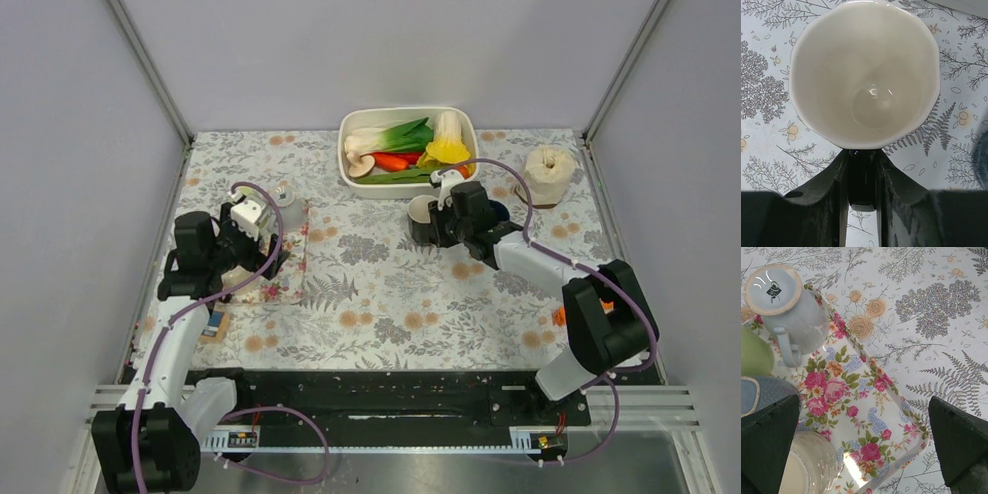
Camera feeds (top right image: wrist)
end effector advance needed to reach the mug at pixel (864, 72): 4.9 cm
